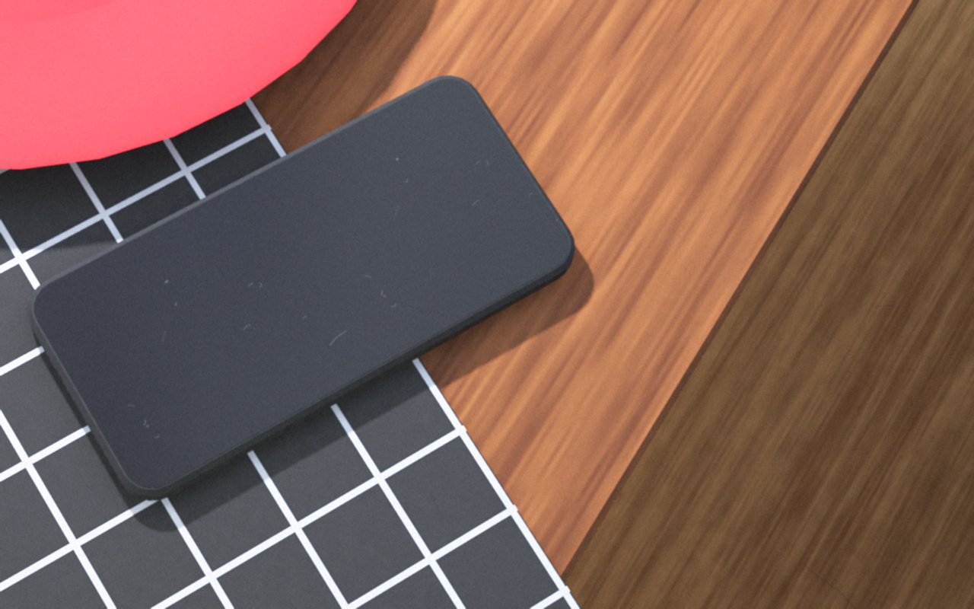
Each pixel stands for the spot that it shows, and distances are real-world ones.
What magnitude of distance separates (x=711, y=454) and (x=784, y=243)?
0.486 ft

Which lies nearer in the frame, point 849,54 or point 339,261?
point 339,261

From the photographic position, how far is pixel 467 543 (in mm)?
593

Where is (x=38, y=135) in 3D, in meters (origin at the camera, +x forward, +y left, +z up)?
(0.605, 0.129, 0.049)

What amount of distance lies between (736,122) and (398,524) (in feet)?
0.54

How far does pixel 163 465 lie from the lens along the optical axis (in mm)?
584

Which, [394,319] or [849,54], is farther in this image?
[849,54]

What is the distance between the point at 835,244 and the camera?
1.32 metres

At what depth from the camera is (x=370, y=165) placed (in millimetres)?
620

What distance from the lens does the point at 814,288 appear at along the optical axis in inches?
51.59

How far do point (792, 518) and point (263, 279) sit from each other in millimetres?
712

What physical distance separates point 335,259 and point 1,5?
129 millimetres

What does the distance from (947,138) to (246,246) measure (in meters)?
0.84

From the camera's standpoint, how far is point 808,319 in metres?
1.30

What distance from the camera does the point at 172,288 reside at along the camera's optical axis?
0.60 metres

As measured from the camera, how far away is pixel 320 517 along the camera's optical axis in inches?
23.29

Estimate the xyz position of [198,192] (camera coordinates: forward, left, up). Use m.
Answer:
(0.621, 0.085, 0.033)

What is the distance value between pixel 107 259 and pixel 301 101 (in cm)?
7.9

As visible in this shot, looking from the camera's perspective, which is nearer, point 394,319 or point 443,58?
point 394,319

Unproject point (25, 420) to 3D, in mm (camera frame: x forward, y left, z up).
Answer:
(593, 130, -33)

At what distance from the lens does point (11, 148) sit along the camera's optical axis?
602 mm
